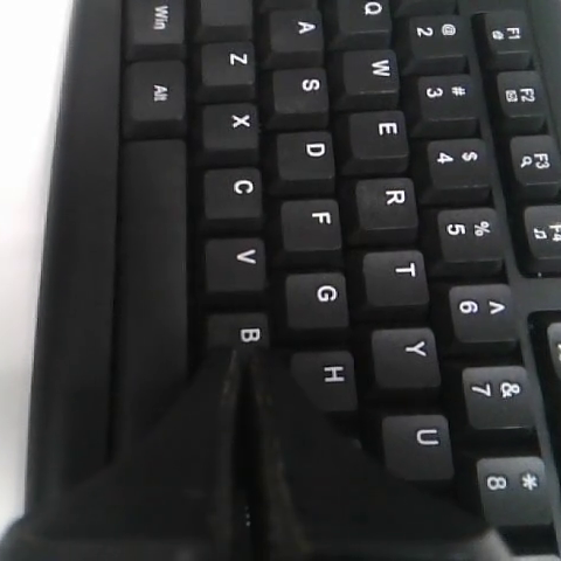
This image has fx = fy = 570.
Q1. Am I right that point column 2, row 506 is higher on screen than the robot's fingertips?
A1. No.

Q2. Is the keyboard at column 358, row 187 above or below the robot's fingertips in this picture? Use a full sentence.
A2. In the picture, the keyboard at column 358, row 187 is above the robot's fingertips.

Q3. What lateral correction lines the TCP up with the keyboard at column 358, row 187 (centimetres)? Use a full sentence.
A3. To line the gripper up with the keyboard at column 358, row 187, it needs to move 2.9 cm to the right.

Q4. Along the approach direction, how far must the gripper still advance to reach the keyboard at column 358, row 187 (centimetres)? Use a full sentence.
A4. Along the tool axis, the keyboard at column 358, row 187 sits beyond the tool tip by 4.1 cm.

